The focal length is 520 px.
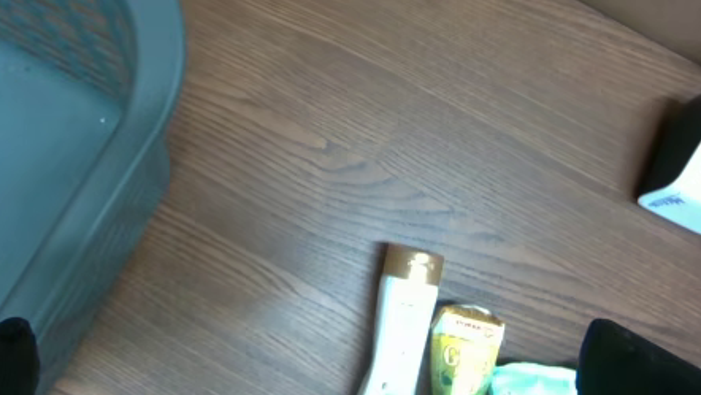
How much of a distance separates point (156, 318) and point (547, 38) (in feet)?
1.515

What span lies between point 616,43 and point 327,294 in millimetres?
385

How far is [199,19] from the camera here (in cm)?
47.3

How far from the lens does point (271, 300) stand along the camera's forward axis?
0.460 m

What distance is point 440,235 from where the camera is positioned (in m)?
0.491

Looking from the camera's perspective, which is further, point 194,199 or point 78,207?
point 194,199

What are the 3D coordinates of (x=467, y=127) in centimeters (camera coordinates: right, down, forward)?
(11.1, -6.8, 50.6)

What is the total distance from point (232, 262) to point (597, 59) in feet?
1.352

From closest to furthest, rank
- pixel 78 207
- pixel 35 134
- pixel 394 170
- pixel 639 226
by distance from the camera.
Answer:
1. pixel 78 207
2. pixel 35 134
3. pixel 394 170
4. pixel 639 226

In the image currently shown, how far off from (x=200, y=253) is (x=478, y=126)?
28.8 centimetres

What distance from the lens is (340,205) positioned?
47.8cm

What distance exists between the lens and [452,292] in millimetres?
488

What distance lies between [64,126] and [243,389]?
0.274 metres

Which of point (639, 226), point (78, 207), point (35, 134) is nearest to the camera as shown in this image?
point (78, 207)

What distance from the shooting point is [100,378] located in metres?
0.430

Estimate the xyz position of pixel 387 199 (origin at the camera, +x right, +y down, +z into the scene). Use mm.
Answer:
(33, 1, 486)

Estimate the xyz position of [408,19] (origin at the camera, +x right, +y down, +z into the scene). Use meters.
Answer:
(0.056, -0.176, 0.508)

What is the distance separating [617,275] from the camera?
0.515m

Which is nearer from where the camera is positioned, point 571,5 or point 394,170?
point 394,170

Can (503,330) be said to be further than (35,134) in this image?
Yes

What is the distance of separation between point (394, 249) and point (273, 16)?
0.249m

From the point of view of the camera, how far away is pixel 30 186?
1.323ft

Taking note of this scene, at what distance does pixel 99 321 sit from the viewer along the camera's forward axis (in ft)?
1.419
